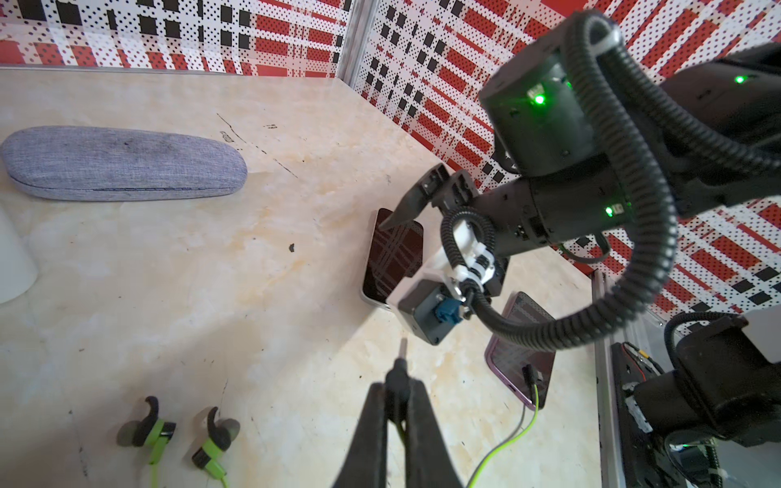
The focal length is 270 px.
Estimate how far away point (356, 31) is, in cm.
64.6
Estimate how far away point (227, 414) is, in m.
0.183
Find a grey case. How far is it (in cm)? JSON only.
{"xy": [169, 161], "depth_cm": 24.8}
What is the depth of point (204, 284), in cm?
22.9
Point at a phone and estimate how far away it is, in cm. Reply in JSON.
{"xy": [394, 261], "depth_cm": 33.6}
